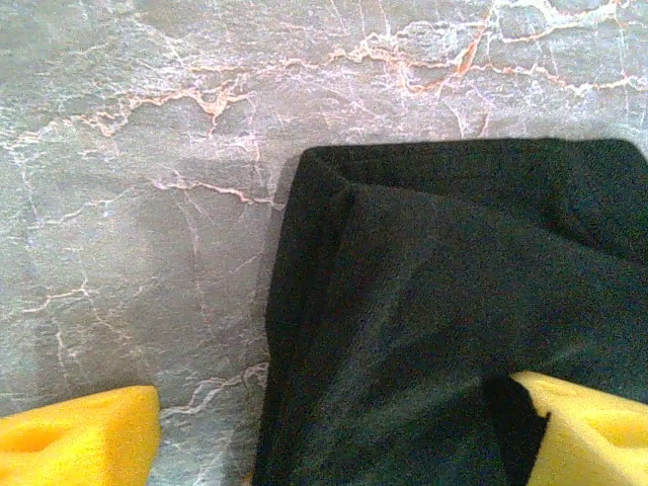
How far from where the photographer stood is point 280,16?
0.093 m

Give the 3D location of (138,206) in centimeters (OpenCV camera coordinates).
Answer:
(-4.0, -0.8, 8.8)

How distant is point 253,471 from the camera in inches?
3.93

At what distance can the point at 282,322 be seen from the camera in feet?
0.317

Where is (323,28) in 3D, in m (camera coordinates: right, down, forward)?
(0.001, -0.052, 0.096)

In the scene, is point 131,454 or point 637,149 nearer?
point 131,454

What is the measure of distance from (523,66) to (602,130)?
3.5cm

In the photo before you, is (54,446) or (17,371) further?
(17,371)

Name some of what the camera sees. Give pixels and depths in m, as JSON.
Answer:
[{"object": "black t-shirt", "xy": [435, 324], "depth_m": 0.104}]

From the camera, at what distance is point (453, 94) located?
0.106 m

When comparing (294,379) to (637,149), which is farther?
(637,149)

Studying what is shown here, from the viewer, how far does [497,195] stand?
11.4cm

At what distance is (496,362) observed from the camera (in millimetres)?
105

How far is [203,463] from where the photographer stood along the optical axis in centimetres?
9.7

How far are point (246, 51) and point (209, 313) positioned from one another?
62mm

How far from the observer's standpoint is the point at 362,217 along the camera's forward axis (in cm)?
9.0

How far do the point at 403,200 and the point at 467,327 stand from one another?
1.51 inches

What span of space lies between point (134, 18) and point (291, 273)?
0.066 m
